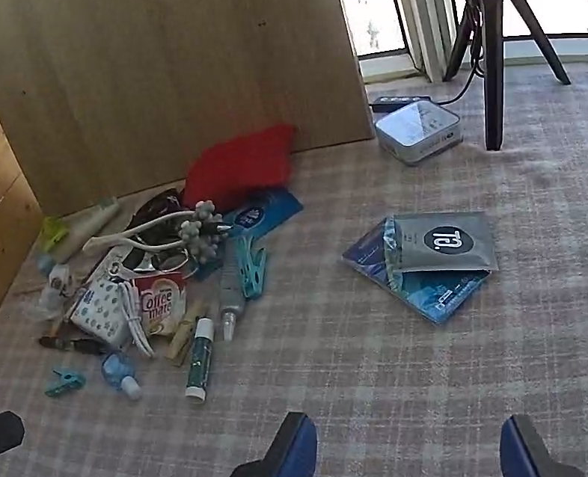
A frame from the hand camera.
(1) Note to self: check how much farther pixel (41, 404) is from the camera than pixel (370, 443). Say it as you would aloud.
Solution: Fifteen centimetres
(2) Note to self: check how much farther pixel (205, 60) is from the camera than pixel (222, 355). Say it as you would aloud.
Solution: Twelve centimetres
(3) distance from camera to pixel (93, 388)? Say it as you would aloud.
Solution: Forty centimetres
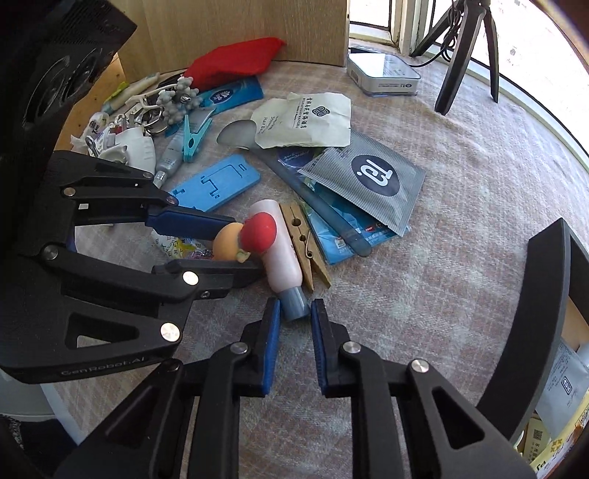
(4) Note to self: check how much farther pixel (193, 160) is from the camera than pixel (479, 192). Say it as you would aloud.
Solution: Five centimetres
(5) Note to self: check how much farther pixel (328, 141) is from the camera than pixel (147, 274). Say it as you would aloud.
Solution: Seven centimetres
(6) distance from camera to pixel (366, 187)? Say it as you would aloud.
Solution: Thirteen centimetres
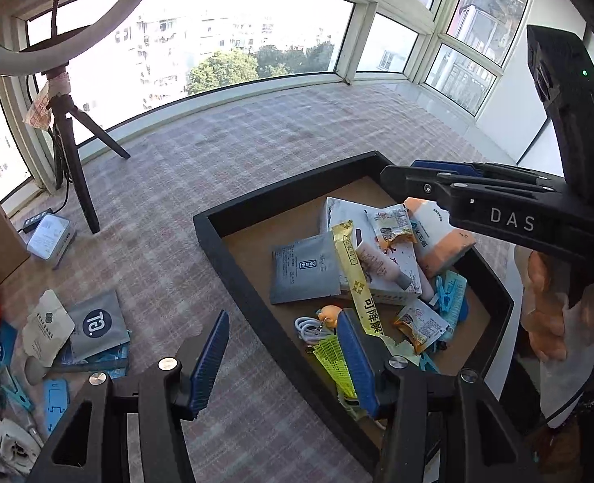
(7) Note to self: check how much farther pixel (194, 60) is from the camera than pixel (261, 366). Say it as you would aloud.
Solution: Seventeen centimetres
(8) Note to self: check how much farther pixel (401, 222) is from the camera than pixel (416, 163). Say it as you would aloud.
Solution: Thirteen centimetres
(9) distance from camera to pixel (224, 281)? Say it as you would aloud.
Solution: Twenty-six centimetres
